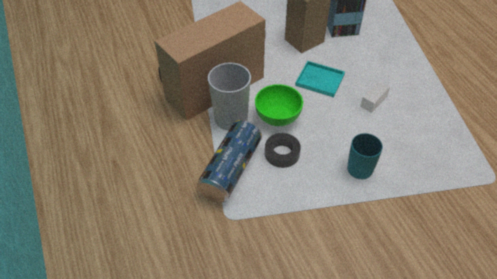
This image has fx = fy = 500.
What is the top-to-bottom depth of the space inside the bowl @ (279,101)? about 3.5 cm
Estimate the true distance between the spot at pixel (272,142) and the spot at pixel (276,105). about 9.7 cm
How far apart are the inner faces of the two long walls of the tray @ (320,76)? about 6.0 cm
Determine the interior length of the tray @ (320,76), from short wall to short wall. about 7.0 cm
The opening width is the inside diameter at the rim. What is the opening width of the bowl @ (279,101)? about 7.6 cm
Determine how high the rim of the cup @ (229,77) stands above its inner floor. about 9.0 cm
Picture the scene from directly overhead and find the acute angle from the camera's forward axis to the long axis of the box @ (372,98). about 41 deg
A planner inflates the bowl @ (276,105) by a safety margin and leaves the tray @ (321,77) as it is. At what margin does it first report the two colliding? about 4.9 cm
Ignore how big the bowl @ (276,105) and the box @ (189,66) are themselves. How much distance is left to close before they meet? about 5.1 cm
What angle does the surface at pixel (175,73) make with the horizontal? about 90 deg
